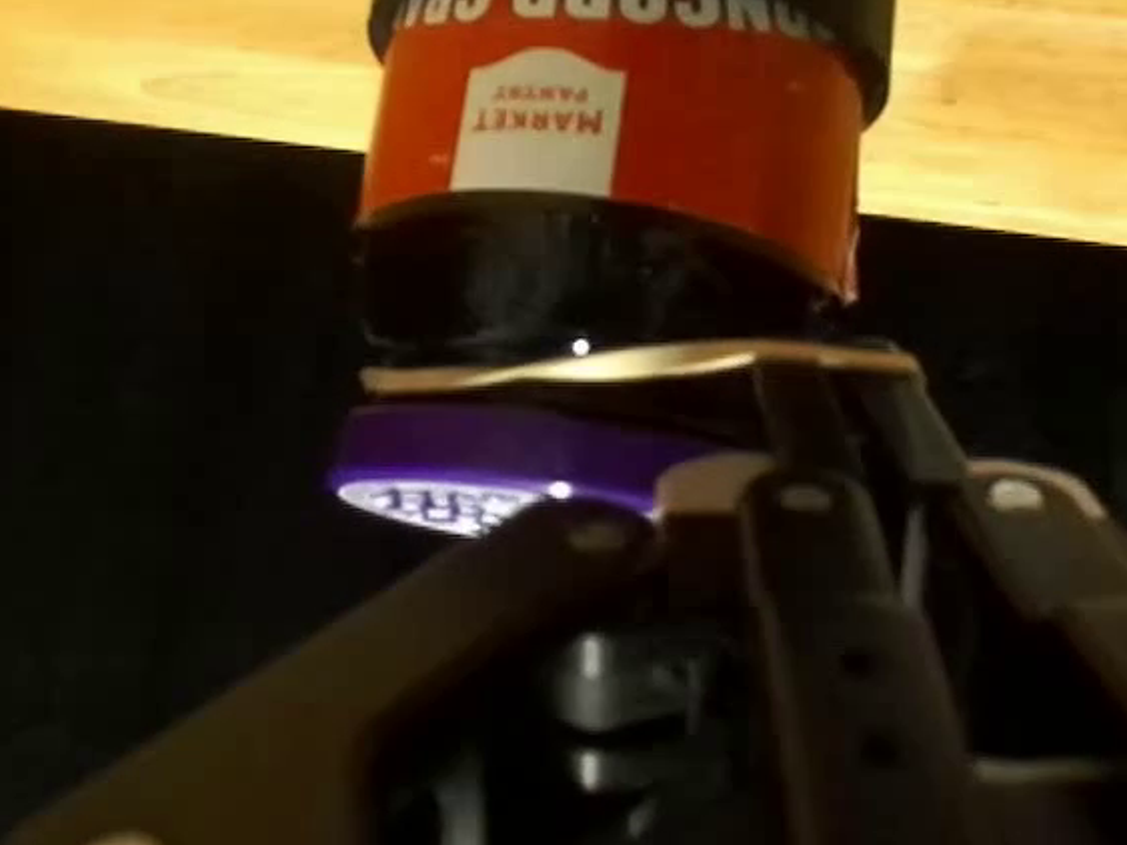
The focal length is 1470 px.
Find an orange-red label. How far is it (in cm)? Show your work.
Position in the image: (613, 79)
Endpoints: (385, 69), (855, 144)
Span in pixels = √((855 - 385)² + (144 - 69)²) = 476 px
Real span ≈ 6.5 cm
Distance from the camera = focal length × real span / span in pixels = 1470 × 6.5 / 476 = 20.1 cm
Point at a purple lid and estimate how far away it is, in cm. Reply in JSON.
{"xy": [445, 465], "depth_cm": 17.9}
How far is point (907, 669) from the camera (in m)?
0.096
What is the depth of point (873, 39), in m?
0.209
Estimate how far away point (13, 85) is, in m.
0.465
